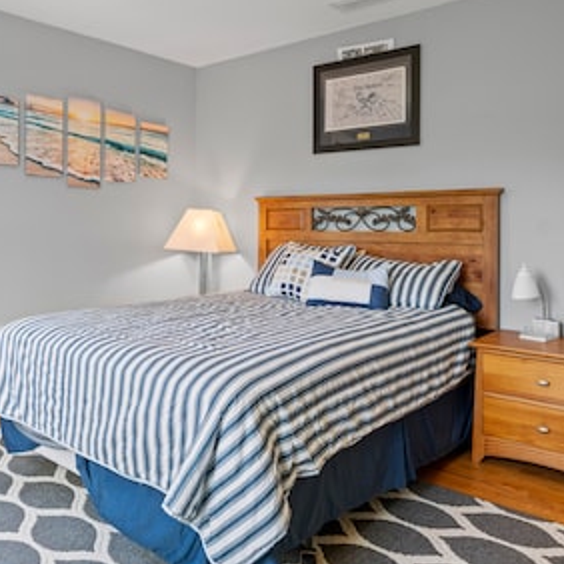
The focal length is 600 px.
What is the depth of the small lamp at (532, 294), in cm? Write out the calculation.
Endpoints: (525, 264), (541, 342)
Real span ≈ 39.8 cm
Span in pixels = √((541 − 525)² + (342 − 264)²) = 80 px
Distance = focal length × real span ÷ span in pixels = 600 × 39.8 ÷ 80 = 298.5 cm
